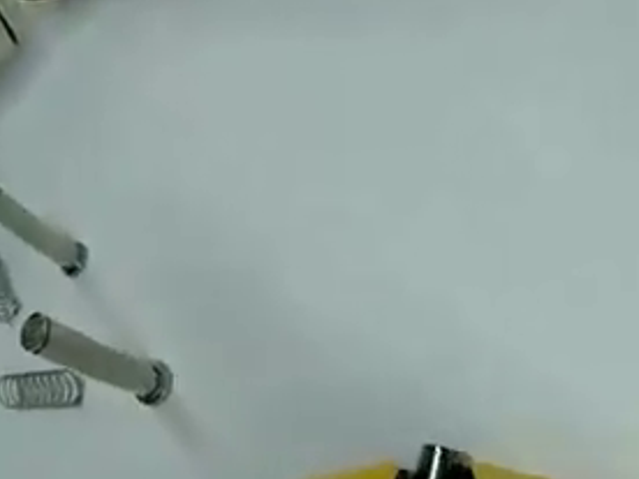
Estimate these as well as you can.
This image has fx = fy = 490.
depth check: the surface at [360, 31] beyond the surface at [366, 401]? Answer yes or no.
Yes.

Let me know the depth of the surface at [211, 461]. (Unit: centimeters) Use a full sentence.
Relative to the camera, the surface at [211, 461] sits at a depth of 14.6 cm.

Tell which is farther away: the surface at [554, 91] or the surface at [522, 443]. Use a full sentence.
Of the surface at [554, 91] and the surface at [522, 443], the more distant from the viewpoint is the surface at [554, 91].

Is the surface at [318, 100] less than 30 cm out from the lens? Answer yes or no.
Yes.

